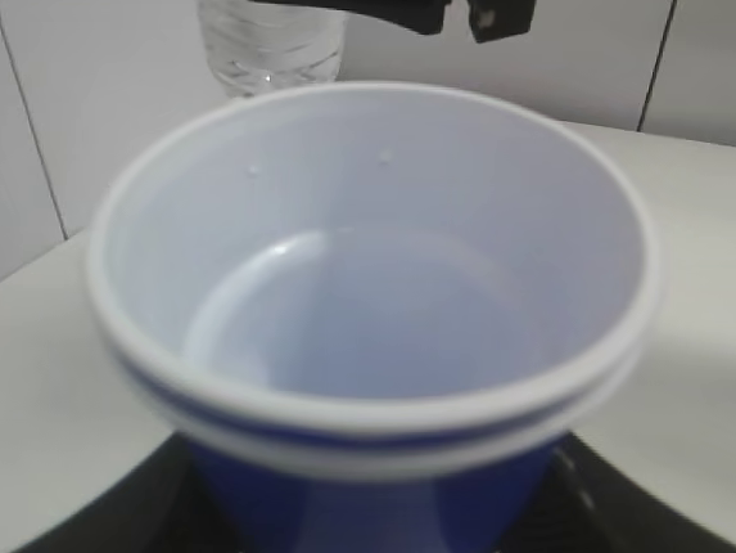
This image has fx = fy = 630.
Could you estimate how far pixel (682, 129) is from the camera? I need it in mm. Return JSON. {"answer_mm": 593}
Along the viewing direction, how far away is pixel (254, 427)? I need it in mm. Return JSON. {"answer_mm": 68}
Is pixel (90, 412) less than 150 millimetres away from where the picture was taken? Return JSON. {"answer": false}
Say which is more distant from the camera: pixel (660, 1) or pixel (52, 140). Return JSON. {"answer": "pixel (660, 1)"}
